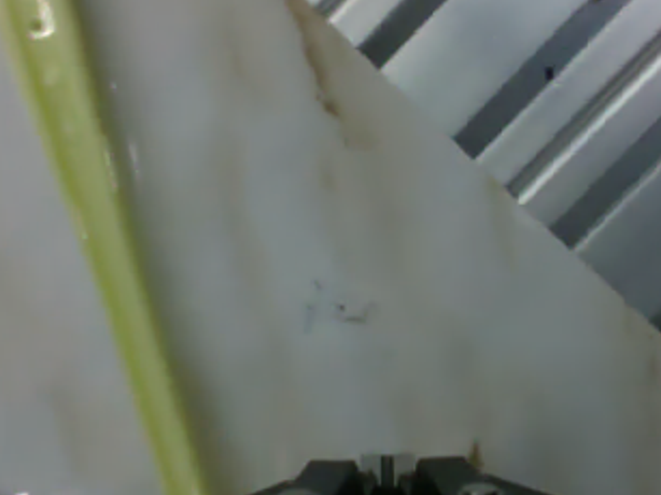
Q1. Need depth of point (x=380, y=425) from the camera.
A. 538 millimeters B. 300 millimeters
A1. B

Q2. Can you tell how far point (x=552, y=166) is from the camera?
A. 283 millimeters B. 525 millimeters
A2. A

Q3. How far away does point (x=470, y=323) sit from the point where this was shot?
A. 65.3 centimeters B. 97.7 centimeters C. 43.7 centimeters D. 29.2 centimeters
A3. D

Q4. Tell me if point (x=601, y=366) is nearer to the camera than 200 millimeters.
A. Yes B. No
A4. B

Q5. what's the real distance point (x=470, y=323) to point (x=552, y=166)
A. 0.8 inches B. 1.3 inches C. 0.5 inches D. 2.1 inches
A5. D

